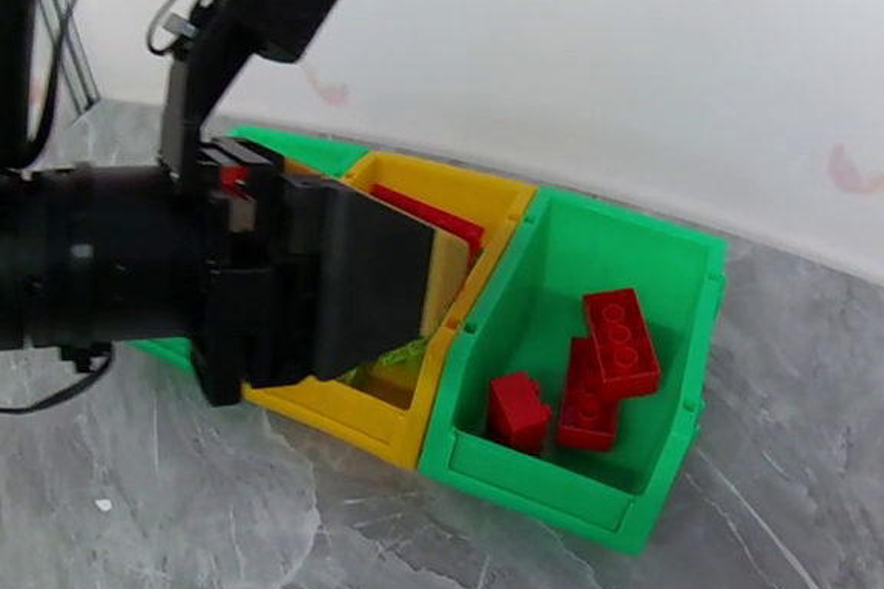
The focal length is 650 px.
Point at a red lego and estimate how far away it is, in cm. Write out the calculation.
Location: (623, 350)
Opposite edges: (594, 349), (650, 337)
Apparent size = sqrt((650 - 594)^2 + (349 - 337)^2) = 57 px
Real size ≈ 3.2 cm
Depth = focal length * real size / apparent size = 650 * 3.2 / 57 = 36.5 cm
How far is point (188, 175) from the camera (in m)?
0.17
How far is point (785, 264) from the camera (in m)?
0.44
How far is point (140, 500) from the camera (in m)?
0.35
